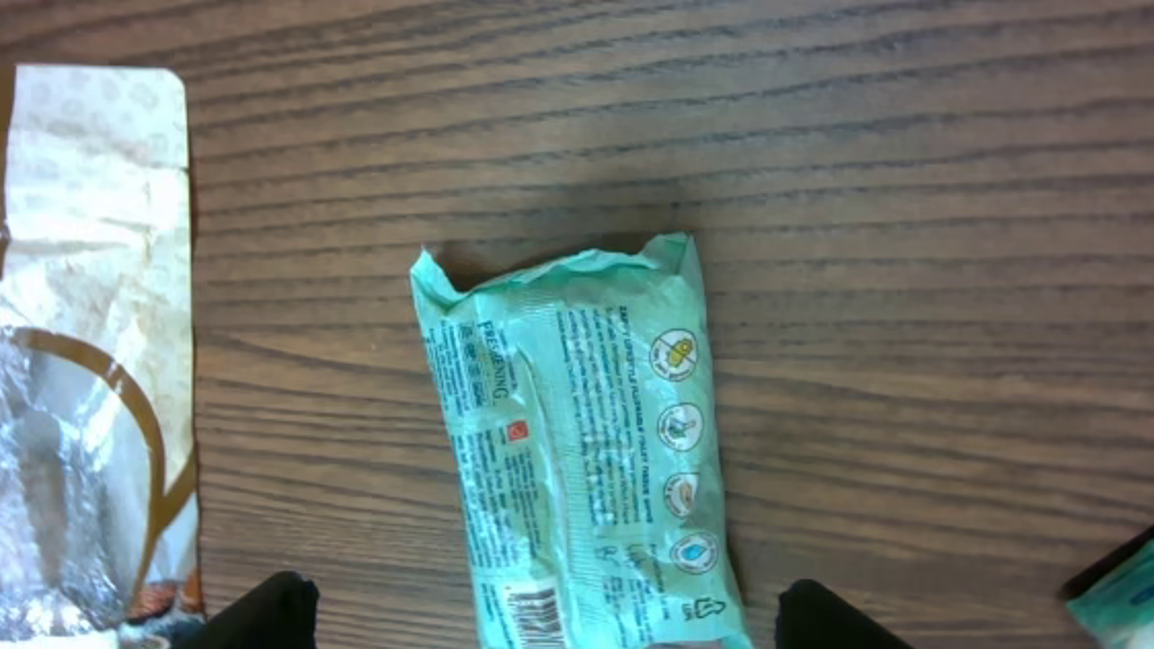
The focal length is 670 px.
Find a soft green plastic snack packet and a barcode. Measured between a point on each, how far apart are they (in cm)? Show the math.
Soft green plastic snack packet: at (580, 440), depth ≈ 16.7 cm
Barcode: at (530, 608), depth ≈ 18.4 cm
Difference in the image plane ≈ 5.0 cm
Depth difference = 18.4 - 16.7 = 1.7 cm
Distance = √(difference in the image plane² + depth difference²) = √(5.0² + 1.7²) = 5.3 cm
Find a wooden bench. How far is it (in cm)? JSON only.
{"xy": [939, 206], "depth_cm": 17.1}
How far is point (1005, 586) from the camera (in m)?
0.190
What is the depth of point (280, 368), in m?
0.204
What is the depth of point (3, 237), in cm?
17.8
